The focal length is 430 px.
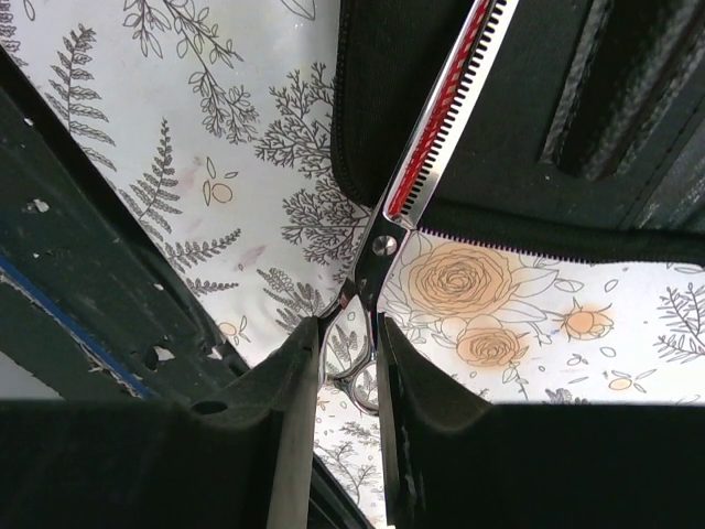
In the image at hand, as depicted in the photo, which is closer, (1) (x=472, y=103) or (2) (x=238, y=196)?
(1) (x=472, y=103)

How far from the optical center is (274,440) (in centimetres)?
6.6

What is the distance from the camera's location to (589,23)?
0.10 metres

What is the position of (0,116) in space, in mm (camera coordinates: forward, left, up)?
(139, 114, 50)

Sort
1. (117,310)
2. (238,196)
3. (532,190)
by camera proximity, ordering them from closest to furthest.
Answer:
(532,190) → (238,196) → (117,310)

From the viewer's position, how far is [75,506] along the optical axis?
2.9 centimetres

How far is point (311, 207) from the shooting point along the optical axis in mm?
146

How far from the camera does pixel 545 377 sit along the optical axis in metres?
0.20

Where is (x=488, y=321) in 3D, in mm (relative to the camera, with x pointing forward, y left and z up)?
(174, -55, -21)

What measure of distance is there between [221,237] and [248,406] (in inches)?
3.84

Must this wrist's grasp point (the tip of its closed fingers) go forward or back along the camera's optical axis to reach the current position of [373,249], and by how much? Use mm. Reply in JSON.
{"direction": "back", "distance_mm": 22}

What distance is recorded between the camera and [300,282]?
0.561 feet

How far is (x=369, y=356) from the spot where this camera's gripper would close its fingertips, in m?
0.01

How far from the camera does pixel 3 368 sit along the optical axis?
24.2cm

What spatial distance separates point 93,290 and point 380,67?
16.1 cm

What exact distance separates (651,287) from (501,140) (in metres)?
0.09

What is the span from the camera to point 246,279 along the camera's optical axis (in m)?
0.17

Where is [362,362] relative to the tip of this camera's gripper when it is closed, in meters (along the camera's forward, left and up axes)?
(0.006, -0.005, -0.014)

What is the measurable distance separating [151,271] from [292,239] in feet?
0.22

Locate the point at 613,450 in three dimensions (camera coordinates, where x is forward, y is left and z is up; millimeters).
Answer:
(32, -19, -13)

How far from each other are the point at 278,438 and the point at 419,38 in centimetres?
9.3

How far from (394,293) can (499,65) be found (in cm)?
9.1

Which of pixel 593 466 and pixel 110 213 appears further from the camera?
pixel 110 213

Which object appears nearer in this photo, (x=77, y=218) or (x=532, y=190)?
(x=532, y=190)

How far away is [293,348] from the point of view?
10.9cm

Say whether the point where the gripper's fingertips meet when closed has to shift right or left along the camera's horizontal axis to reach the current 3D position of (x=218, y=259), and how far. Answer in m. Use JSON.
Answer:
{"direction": "left", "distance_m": 0.051}

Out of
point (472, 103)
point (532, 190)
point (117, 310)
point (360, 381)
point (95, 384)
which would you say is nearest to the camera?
point (472, 103)
